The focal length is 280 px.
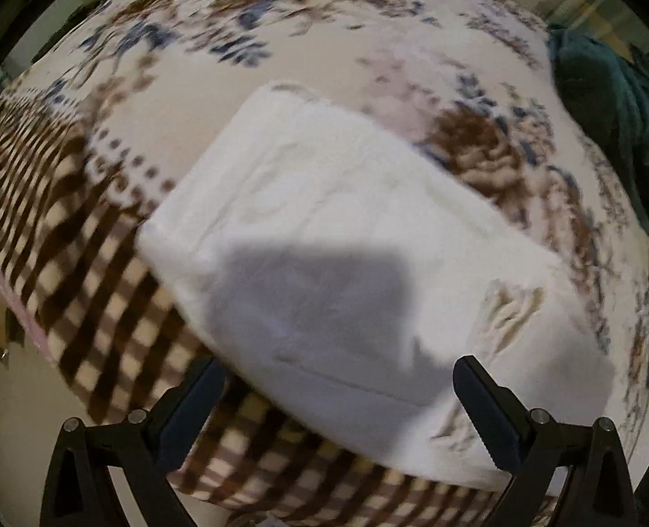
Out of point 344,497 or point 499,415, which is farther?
point 344,497

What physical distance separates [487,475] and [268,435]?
16.5cm

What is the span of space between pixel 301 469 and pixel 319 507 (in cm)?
3.8

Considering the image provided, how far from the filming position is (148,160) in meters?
0.16

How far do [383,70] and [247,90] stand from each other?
142 millimetres

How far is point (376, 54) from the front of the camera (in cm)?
23.0

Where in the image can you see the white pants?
[345, 259]

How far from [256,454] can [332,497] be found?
0.06 meters

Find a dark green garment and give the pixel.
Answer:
(615, 119)

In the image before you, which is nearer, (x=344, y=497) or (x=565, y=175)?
(x=344, y=497)

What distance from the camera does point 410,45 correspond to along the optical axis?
0.25 m

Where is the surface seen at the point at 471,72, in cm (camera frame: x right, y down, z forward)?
(20.1, -26.9, 27.7)

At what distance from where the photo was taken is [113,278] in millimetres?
136

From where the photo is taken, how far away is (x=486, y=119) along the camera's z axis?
0.849ft

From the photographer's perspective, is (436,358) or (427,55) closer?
(436,358)

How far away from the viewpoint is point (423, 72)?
248 millimetres

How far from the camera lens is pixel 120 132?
0.509ft

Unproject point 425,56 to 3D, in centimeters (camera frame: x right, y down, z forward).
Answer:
(12.1, -25.8, 25.6)

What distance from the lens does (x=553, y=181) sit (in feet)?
0.90
